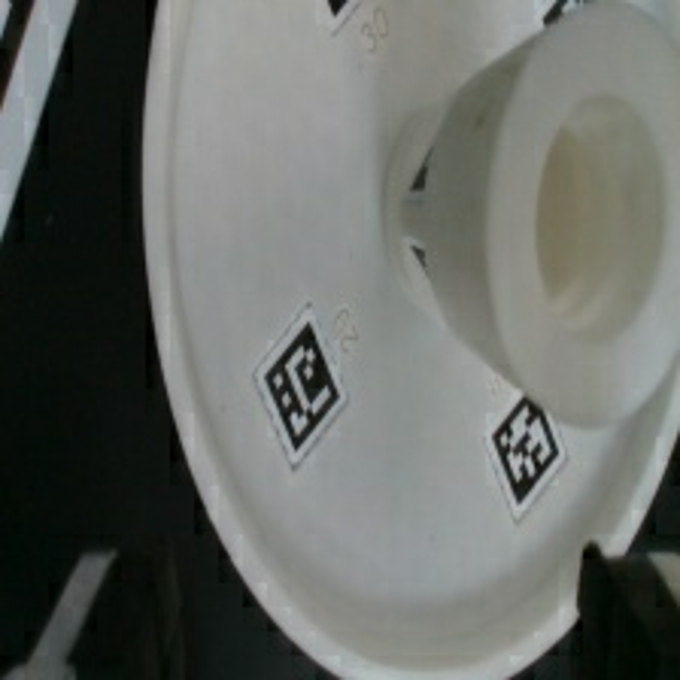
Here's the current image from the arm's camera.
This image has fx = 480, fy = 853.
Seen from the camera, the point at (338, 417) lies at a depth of 18.2 cm.
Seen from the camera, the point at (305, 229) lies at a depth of 17.5 cm.
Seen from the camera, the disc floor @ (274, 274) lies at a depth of 17.5 cm.
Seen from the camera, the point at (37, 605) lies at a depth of 17.9 cm.
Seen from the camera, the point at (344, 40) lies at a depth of 17.0 cm.
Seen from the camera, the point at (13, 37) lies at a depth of 16.1 cm.
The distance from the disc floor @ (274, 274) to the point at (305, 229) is 1.4 cm.
